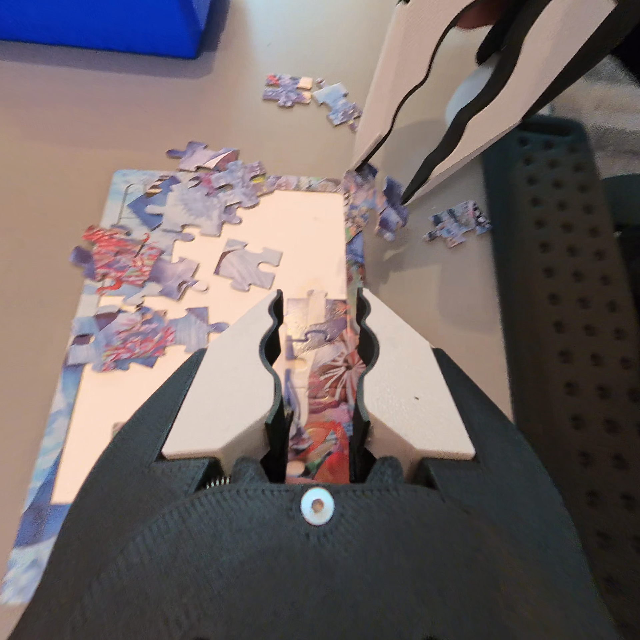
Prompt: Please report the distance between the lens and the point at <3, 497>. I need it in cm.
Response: 16.5 cm.

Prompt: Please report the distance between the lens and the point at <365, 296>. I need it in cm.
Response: 12.3 cm.

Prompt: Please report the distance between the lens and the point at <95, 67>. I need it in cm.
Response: 26.8 cm.

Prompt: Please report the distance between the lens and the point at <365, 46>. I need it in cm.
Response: 29.8 cm.

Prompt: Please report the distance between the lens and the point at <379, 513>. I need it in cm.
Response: 4.8 cm.

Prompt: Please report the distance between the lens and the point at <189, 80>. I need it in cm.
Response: 27.0 cm.

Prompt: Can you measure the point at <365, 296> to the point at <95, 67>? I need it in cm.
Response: 37.3 cm.

